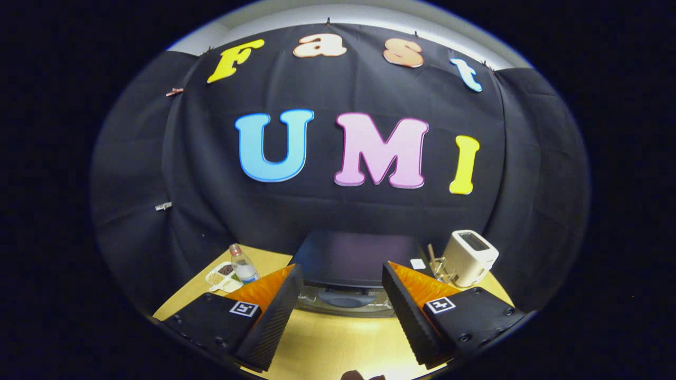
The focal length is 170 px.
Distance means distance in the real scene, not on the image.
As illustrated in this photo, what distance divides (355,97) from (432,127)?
0.35 meters

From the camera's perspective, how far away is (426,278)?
10.5 cm

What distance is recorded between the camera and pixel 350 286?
0.940ft

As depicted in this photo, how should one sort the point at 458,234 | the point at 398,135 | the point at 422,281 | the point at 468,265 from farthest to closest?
the point at 398,135 > the point at 458,234 > the point at 468,265 > the point at 422,281

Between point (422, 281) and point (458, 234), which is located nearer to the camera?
point (422, 281)

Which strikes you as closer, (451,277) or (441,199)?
(451,277)

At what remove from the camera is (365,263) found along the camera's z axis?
35.2 cm

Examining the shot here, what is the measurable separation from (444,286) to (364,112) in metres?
0.69

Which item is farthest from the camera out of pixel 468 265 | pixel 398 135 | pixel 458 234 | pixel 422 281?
pixel 398 135

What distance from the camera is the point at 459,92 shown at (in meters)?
0.55

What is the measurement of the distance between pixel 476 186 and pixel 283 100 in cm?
101.3

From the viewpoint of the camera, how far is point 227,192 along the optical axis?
0.68 meters

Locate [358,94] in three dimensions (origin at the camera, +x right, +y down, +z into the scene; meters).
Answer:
(0.064, -0.475, 0.583)

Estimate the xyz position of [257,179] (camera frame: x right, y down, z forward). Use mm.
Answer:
(-360, -88, 673)

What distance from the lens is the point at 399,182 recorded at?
683mm

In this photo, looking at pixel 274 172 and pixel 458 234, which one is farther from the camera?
pixel 274 172

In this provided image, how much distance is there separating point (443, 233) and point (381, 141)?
0.60 m

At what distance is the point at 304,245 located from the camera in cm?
42.1

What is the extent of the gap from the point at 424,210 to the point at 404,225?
11.8 cm

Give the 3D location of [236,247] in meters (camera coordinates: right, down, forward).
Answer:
(-0.274, 0.150, 0.369)

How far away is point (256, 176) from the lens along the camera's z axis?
66.9 centimetres

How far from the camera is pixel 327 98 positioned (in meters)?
0.59

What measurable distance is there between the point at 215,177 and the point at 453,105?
1183 mm
